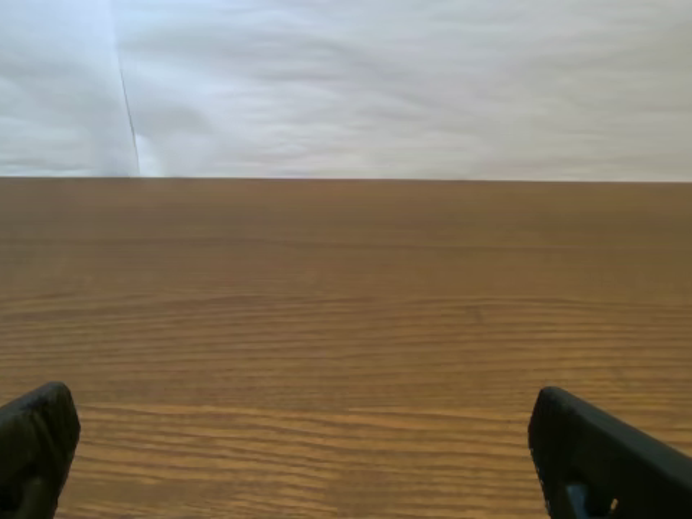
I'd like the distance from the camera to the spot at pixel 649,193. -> 64.4cm from the camera.
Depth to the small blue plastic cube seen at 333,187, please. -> I can't tell, because I don't see any small blue plastic cube.
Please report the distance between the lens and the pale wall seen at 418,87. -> Estimated at 58.0cm.
